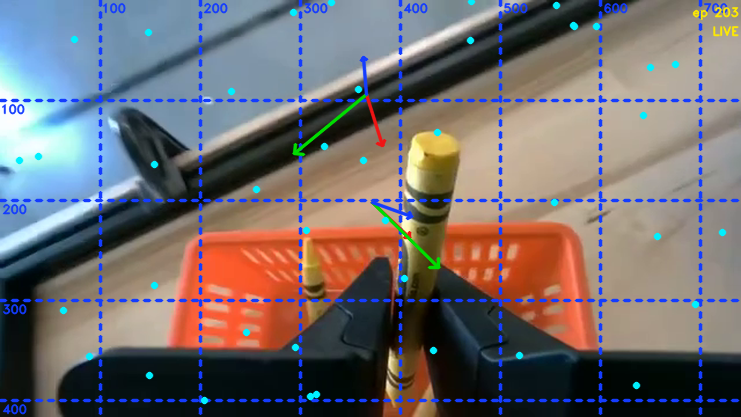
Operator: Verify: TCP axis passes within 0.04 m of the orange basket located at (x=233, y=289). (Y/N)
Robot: N.
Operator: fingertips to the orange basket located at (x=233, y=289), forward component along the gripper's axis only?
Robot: 0.052 m.
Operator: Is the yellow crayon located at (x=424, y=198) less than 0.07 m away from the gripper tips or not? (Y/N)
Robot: Y.
